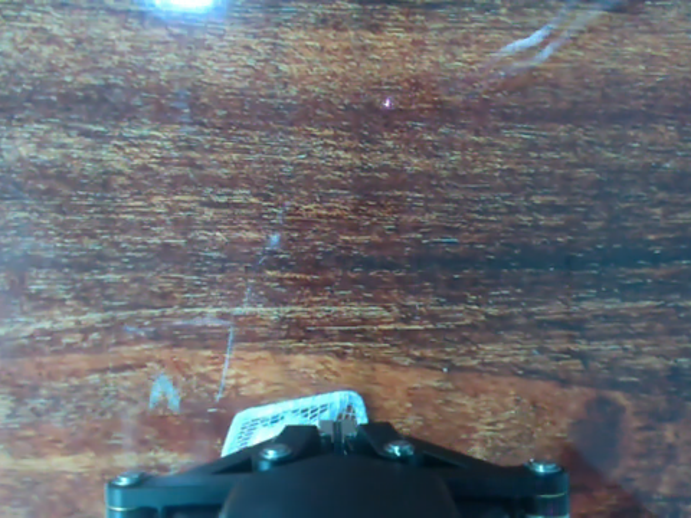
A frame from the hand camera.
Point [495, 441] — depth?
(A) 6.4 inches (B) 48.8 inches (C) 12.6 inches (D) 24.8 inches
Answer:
C
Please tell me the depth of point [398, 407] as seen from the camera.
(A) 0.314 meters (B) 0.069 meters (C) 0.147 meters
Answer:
A
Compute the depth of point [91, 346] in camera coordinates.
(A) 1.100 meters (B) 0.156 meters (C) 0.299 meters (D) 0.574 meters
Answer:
C
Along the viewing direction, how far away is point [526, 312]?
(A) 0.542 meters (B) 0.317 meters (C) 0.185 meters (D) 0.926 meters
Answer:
B
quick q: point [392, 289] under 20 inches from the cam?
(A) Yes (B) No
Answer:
A
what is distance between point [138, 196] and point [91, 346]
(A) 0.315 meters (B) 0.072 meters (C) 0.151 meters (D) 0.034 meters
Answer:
B
